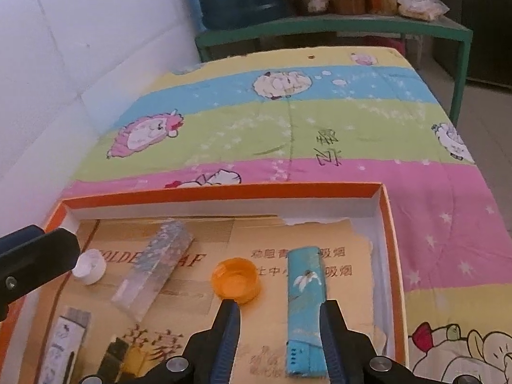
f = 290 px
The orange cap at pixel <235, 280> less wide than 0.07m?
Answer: Yes.
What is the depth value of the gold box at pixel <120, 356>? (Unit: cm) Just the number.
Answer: 14.9
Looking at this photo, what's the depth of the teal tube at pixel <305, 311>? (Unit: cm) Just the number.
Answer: 15.9
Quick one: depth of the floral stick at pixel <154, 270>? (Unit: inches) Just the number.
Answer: 7.2
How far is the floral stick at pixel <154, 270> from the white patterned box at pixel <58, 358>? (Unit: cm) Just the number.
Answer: 10.5
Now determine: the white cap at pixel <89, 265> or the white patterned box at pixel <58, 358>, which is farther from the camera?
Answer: white cap
